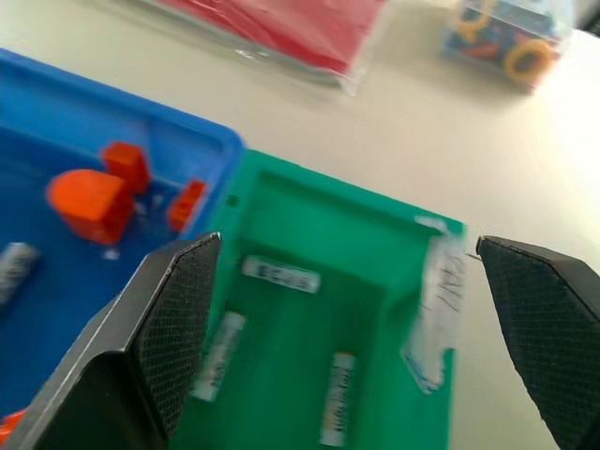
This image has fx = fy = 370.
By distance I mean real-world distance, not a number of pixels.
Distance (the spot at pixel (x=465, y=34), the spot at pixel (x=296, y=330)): 14.5 in
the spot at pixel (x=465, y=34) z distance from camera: 15.4 in
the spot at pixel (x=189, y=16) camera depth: 14.1 in
